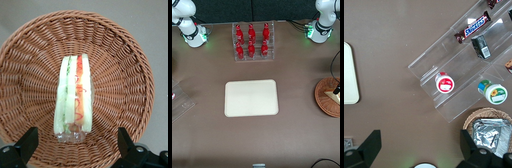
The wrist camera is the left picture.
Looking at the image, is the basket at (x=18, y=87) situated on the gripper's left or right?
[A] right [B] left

[B]

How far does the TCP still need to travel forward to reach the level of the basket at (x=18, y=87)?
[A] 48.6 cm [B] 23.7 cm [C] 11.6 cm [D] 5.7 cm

[C]

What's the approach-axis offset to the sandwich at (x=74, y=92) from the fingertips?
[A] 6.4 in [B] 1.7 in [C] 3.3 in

[B]

